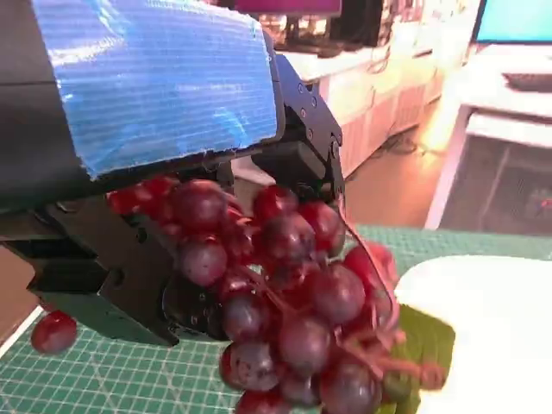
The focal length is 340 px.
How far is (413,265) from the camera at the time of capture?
1.198 ft

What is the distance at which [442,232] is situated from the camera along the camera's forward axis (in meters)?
0.42

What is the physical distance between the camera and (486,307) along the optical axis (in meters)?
0.28

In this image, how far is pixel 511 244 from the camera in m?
0.41

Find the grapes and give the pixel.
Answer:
[285, 294]

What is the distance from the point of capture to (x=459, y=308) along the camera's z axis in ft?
0.89

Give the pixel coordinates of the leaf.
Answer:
(427, 341)

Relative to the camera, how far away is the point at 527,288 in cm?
26.9

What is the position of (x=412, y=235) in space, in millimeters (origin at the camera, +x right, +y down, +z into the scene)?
(169, 33, 413)

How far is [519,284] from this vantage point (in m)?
0.27

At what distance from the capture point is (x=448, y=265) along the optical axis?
269mm
